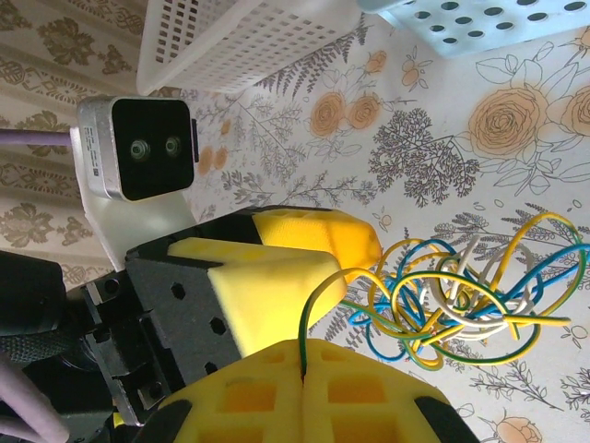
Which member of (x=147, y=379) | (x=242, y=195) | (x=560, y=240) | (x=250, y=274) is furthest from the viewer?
(x=242, y=195)

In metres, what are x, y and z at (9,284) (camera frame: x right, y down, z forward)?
(-0.130, 0.029, 0.161)

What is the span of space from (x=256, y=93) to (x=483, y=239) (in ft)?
0.97

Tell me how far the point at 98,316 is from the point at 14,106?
529 mm

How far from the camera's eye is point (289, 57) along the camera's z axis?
0.33 meters

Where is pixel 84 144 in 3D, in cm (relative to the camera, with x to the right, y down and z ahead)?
(-8.5, -3.1, 14.2)

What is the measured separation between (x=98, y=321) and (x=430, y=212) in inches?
7.38

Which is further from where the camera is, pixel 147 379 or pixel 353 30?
pixel 353 30

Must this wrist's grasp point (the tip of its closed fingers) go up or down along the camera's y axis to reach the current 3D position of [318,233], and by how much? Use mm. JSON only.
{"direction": "up", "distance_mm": 30}

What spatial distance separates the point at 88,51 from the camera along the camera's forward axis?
550mm

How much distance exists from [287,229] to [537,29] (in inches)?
6.53

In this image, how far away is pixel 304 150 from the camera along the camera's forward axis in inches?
12.75

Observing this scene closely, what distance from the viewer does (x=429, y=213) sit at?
225 millimetres

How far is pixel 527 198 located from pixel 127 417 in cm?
21.1

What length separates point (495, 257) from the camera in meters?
0.19

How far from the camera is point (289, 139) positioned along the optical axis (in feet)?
1.13

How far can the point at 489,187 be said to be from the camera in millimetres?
200

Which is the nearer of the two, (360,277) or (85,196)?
(85,196)

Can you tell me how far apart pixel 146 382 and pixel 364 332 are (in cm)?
14.9

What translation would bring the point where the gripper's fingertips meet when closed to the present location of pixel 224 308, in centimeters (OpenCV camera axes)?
(-2.3, -1.0, 1.2)

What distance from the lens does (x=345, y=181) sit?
0.28 metres

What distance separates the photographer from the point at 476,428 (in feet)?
0.61

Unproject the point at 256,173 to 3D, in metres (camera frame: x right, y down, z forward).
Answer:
(-0.043, -0.050, 0.376)

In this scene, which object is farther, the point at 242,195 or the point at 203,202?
the point at 203,202

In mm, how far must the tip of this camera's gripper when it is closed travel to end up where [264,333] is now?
17

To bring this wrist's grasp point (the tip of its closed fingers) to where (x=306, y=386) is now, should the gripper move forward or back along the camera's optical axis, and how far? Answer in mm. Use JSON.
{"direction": "back", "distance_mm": 26}

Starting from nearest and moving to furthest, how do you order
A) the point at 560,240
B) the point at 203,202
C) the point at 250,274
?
the point at 250,274
the point at 560,240
the point at 203,202
